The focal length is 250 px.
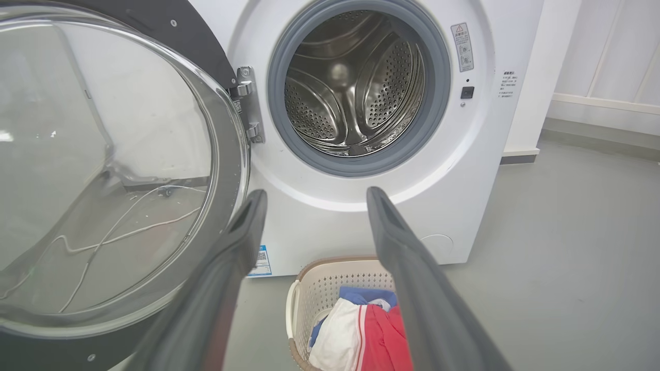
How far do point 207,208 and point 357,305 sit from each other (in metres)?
0.34

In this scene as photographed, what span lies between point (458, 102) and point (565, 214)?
0.77m

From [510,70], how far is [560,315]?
1.908 feet

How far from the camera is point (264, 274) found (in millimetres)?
672

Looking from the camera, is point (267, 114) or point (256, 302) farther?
point (256, 302)

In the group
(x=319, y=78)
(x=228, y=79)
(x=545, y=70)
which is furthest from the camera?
(x=545, y=70)

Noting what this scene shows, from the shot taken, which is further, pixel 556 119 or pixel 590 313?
pixel 556 119

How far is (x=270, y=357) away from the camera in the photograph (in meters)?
0.53

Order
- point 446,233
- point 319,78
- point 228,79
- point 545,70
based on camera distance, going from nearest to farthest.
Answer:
point 228,79, point 446,233, point 319,78, point 545,70

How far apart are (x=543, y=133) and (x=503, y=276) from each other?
1.21 meters

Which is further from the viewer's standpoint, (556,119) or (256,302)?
(556,119)

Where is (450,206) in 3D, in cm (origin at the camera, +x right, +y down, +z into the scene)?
(28.6, 6.4, 58.3)

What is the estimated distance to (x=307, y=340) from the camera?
50.2 cm

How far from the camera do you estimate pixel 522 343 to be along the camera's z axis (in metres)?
0.52

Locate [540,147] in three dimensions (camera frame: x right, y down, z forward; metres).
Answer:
(1.181, -0.174, 1.353)

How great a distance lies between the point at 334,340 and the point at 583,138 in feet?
5.66

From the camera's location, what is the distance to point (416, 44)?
0.45 meters

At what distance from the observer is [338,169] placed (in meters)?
0.55

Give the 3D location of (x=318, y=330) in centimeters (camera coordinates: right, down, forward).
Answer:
(-1.9, 31.3, 51.5)

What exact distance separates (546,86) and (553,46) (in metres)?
0.16

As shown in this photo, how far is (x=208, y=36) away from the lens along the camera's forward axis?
343 mm

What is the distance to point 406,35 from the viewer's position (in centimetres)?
44.3

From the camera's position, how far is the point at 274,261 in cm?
64.9
